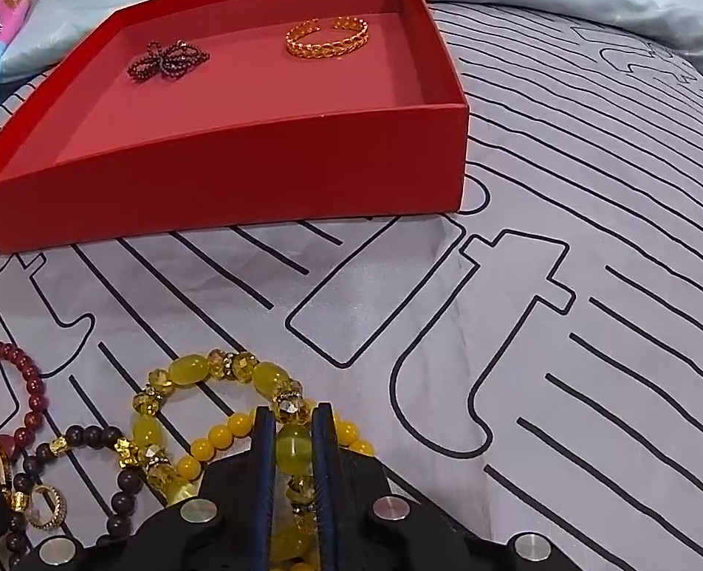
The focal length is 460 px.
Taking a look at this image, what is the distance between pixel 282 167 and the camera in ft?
0.524

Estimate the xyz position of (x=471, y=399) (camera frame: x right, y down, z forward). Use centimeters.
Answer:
(3.8, 3.5, 13.7)

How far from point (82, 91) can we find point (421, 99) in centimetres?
23.4

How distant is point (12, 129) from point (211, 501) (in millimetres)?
252

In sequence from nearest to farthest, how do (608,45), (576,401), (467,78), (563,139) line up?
(576,401) → (563,139) → (467,78) → (608,45)

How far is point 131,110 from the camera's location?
269mm

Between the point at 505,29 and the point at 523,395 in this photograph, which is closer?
the point at 523,395

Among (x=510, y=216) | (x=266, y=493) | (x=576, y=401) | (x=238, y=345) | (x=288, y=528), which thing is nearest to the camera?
(x=266, y=493)

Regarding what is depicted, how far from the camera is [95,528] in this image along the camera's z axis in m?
0.118

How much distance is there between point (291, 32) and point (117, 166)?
19.9 cm

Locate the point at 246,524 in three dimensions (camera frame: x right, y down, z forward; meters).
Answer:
(-0.018, 0.042, 0.071)

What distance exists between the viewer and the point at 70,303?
0.572 feet

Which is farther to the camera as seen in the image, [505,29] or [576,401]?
[505,29]

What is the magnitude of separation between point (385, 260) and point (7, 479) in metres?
0.170

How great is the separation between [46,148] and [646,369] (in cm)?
33.5

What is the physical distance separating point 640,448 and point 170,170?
19.1cm

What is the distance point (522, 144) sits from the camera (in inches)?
8.10

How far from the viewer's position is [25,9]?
412 millimetres

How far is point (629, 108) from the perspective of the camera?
0.224m

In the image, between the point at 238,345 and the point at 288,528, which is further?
the point at 238,345

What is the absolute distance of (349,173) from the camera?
0.533ft

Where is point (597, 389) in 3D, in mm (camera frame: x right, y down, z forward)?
(82, 33, 133)

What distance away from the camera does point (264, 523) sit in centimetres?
7.2
